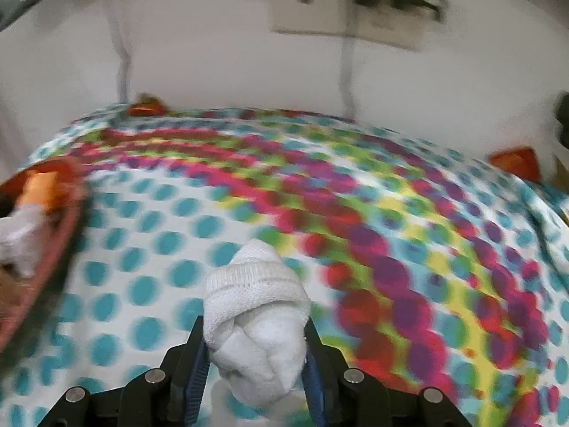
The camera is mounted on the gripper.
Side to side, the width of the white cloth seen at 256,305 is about 43 mm.
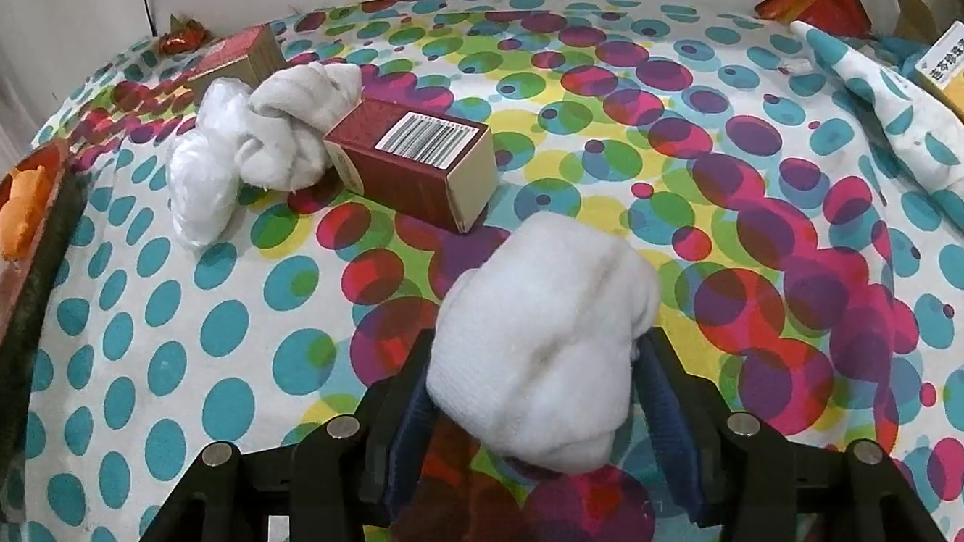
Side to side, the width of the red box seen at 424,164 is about 38 mm.
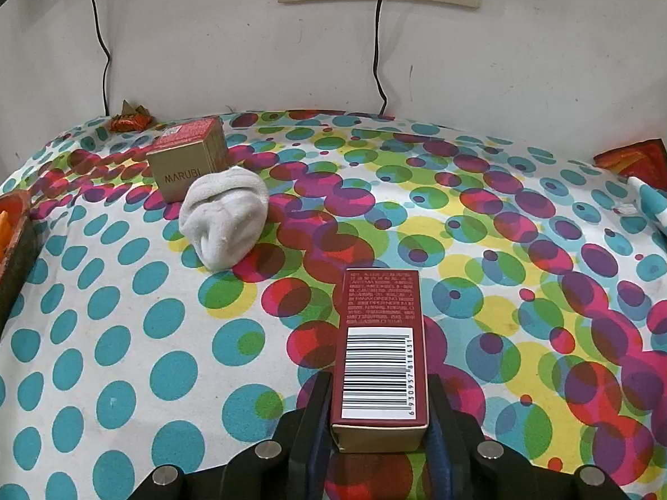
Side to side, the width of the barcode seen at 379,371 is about 21 mm.
